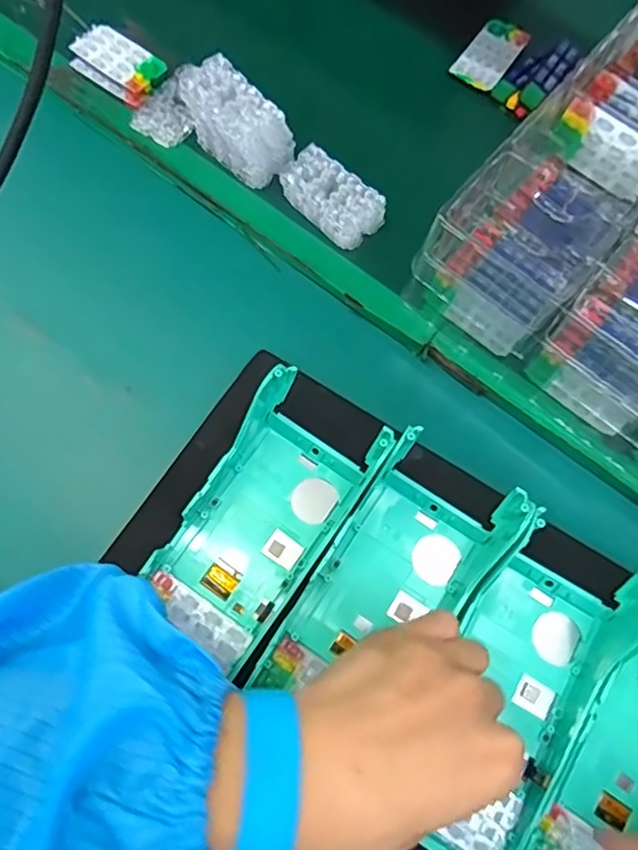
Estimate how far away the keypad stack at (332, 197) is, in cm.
40.4
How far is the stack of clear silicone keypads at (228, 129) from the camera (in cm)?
40.5
